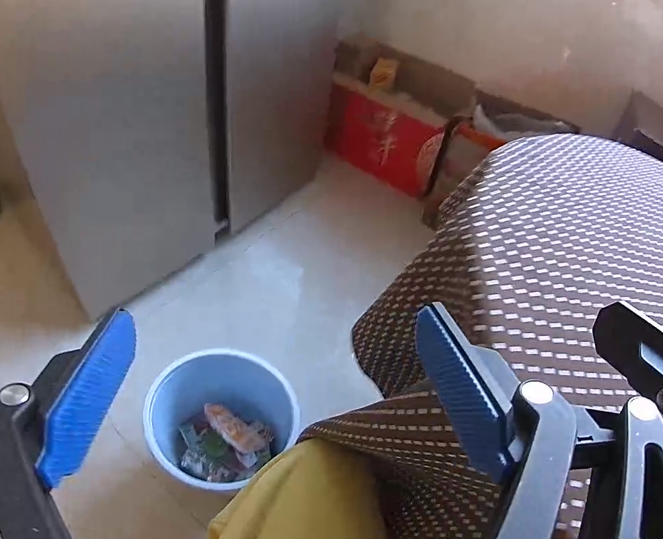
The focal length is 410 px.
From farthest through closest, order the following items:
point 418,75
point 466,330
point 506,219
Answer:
point 418,75, point 506,219, point 466,330

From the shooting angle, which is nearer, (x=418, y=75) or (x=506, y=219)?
(x=506, y=219)

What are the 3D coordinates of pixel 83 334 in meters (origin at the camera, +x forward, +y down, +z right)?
(0.859, 0.178, -0.581)

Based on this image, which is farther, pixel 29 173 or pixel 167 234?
pixel 167 234

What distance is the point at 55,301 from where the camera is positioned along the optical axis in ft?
2.92

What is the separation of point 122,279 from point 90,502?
51.9cm

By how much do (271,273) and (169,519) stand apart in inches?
26.47

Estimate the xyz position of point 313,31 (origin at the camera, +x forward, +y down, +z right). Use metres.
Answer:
(0.917, -0.591, -0.032)

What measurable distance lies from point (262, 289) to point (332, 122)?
674 mm

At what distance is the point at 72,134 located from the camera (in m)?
0.57

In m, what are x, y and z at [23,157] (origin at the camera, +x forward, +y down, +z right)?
(0.512, -0.163, -0.489)

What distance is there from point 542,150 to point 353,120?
3.379ft

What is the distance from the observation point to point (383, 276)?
3.797ft

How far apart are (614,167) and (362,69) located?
1031mm

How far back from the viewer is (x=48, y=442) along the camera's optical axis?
62mm

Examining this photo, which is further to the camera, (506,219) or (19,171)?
(19,171)

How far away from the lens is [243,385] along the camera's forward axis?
70.5cm

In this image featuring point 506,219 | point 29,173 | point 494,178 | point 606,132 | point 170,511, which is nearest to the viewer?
point 506,219

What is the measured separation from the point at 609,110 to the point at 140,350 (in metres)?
1.45

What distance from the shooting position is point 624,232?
0.31 m

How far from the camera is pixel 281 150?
3.629ft

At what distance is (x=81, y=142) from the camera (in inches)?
23.22

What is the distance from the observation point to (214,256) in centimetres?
109.6
